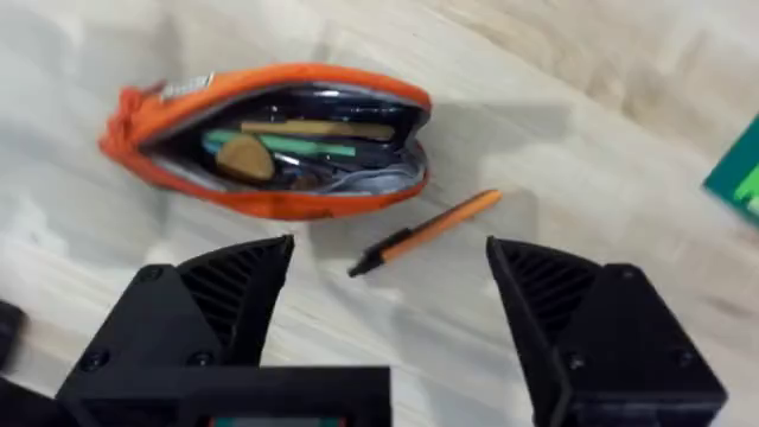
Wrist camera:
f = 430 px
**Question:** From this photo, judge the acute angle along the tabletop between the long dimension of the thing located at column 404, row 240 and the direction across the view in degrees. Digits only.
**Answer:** 28

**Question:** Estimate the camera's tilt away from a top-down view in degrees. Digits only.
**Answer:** 12

